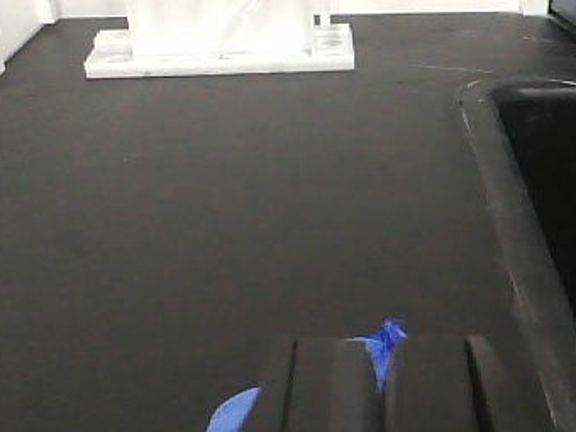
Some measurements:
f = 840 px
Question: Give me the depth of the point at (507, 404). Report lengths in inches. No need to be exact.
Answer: Roughly 4 inches from the viewpoint.

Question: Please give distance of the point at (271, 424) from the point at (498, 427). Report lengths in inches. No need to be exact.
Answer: It comes to 1 inch.

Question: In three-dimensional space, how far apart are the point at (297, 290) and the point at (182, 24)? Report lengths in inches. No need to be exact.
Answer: Around 14 inches.

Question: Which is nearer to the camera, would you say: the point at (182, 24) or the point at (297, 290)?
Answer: That would be the point at (297, 290).

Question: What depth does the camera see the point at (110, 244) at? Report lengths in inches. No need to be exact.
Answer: Its depth is about 18 inches.

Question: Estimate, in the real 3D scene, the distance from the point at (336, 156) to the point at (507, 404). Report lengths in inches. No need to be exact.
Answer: Looks like 18 inches.

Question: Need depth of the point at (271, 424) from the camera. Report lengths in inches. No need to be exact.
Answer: The depth is 4 inches.

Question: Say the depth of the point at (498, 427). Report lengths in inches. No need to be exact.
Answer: It's roughly 4 inches from the lens.

